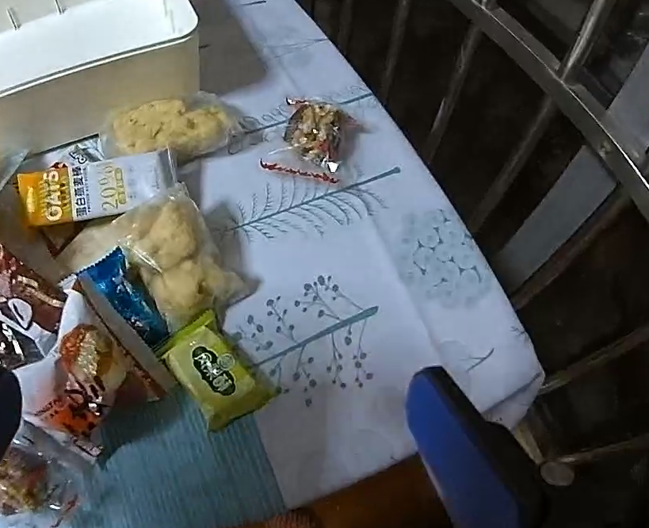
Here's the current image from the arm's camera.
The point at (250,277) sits 13.7 inches from the camera.
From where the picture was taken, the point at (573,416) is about 28.2 inches away.
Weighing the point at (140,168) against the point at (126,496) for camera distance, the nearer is the point at (126,496).
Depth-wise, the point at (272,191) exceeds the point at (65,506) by 5.3 inches.
